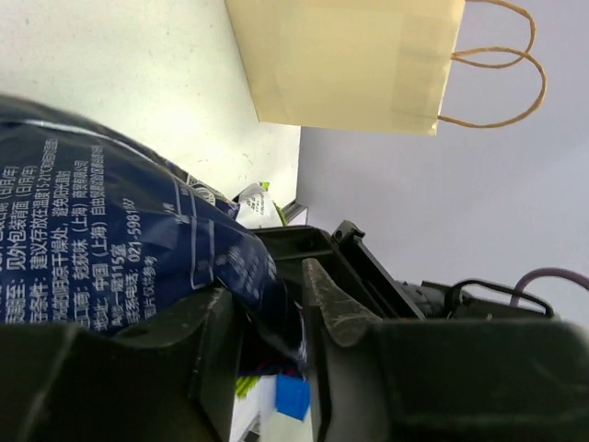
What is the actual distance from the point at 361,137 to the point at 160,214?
706 millimetres

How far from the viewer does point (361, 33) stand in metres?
0.39

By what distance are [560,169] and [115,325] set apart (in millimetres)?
781

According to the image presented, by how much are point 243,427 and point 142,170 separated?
0.84 metres

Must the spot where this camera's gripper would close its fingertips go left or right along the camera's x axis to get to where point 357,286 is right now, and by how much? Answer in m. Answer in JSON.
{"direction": "right", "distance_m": 0.045}

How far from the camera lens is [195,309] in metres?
0.09

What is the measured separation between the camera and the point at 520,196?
68.9 cm

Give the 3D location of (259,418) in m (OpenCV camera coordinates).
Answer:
(-0.070, 0.494, 0.914)

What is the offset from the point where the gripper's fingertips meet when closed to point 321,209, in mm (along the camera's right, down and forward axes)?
(88, -53, 731)

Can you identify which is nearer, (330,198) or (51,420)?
(51,420)

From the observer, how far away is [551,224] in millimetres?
684

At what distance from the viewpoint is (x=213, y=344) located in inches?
3.21

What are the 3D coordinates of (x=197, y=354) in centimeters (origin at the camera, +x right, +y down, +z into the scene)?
(-1.7, 2.5, 6.9)

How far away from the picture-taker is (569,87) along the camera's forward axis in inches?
23.42

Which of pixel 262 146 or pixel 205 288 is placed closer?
pixel 205 288

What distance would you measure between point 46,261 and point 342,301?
0.08m

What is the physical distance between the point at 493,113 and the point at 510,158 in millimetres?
90

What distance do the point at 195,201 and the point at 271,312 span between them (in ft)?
0.16

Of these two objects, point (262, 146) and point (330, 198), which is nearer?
point (262, 146)

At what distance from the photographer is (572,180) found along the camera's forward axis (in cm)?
64.6

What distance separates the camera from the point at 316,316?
86 mm

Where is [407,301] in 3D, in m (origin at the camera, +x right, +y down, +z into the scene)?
(0.067, 0.043, 0.202)

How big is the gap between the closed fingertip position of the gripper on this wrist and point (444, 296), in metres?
0.18

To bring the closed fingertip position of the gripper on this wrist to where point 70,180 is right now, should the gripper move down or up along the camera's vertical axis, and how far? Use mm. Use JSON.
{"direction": "up", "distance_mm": 32}

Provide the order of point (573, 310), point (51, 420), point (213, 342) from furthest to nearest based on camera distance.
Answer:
point (573, 310) > point (213, 342) > point (51, 420)

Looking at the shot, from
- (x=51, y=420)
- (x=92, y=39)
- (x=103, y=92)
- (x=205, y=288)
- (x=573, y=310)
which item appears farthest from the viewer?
(x=573, y=310)

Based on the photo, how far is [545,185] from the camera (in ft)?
2.18
